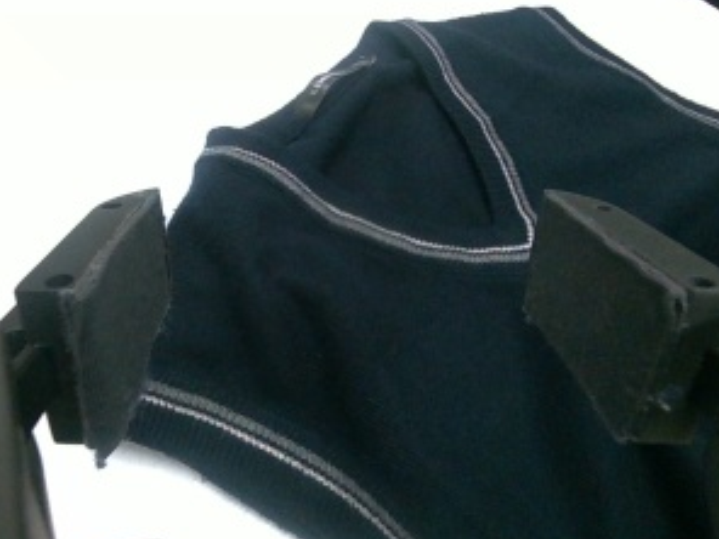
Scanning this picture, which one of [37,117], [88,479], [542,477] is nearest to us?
[88,479]

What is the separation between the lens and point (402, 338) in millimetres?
226

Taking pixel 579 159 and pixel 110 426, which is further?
pixel 579 159

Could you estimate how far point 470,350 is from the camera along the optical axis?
23.0 centimetres

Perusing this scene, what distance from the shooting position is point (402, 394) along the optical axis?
0.210 metres

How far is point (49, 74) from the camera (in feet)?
0.864

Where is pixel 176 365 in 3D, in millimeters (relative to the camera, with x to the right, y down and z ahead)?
(-69, 36, 191)

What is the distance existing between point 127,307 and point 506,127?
275 millimetres

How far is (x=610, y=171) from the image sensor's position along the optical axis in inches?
12.27

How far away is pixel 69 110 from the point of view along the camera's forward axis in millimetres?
253

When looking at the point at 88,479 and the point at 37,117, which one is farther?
the point at 37,117

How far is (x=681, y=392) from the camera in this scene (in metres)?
0.084

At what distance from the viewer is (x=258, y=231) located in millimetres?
237

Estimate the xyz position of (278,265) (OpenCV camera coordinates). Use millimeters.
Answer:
(-36, -2, 229)

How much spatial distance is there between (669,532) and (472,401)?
8.2cm

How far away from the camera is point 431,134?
0.302 m

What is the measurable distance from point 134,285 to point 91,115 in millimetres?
208

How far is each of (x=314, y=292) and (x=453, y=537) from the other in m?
0.105

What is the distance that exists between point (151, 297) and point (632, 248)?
8.4 centimetres

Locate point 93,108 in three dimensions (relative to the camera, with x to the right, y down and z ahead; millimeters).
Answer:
(-136, -83, 257)

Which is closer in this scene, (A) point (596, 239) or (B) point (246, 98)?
(A) point (596, 239)

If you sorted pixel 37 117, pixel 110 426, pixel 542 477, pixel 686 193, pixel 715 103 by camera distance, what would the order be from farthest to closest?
pixel 715 103
pixel 686 193
pixel 37 117
pixel 542 477
pixel 110 426

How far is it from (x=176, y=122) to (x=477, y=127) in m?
0.166
